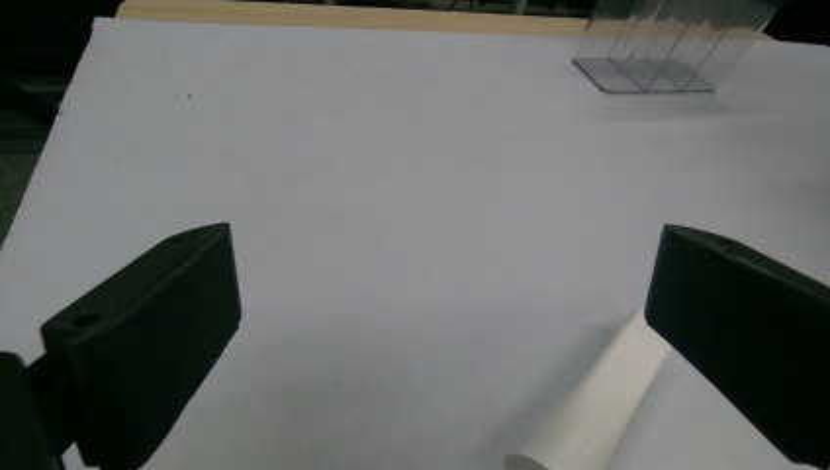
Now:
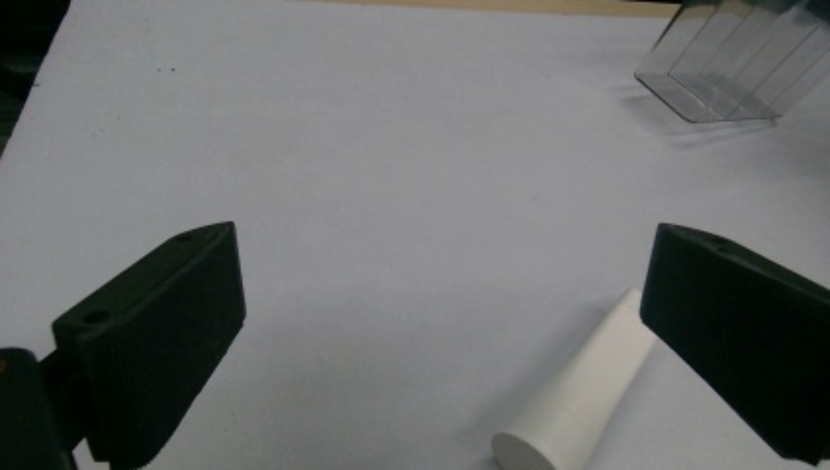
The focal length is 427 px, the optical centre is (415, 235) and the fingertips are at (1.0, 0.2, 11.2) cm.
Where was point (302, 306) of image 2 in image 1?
[316, 327]
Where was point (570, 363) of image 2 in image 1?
[580, 384]
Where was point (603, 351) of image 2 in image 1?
[612, 372]
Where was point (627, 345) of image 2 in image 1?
[635, 366]
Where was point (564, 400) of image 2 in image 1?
[575, 421]
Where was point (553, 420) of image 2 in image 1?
[564, 441]
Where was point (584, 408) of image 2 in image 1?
[595, 428]
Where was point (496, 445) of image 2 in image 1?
[509, 465]
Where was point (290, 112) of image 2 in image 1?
[300, 135]
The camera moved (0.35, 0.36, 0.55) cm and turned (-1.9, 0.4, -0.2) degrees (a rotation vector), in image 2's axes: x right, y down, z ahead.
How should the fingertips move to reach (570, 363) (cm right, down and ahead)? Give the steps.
Same point in image 1: (580, 384)
Lens distortion: small
Without the rotation = (580, 384) rotated by (1.9, -0.4, 0.2) degrees = (574, 368)
Parallax in y = 368 - 363 = 5 px, too small to triangulate
Depth by eye ~ 15.4 cm
Right of the camera = (x - centre x) * depth / focal length = (570 - 415) * 15.4 / 427 = 5.6 cm
Down from the camera = (y - centre y) * depth / focal length = (363 - 235) * 15.4 / 427 = 4.6 cm
Offset = (right, down, depth) - fingertips = (5.6, 4.6, 15.4) - (1.0, 0.2, 11.2) = (4.6, 4.4, 4.2) cm
If I closed now, would that point be between the fingertips? no
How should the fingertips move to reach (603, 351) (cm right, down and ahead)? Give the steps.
Same point in image 1: (612, 372)
Lens distortion: small
Without the rotation = (612, 372) rotated by (1.9, -0.4, 0.2) degrees = (606, 357)
Parallax in y = 357 - 351 = 6 px, too small to triangulate
Depth by eye ~ 15.7 cm
Right of the camera = (x - centre x) * depth / focal length = (603 - 415) * 15.7 / 427 = 6.9 cm
Down from the camera = (y - centre y) * depth / focal length = (351 - 235) * 15.7 / 427 = 4.3 cm
Offset = (right, down, depth) - fingertips = (6.9, 4.3, 15.7) - (1.0, 0.2, 11.2) = (5.9, 4.1, 4.5) cm
If I closed now, would that point be between the fingertips? no
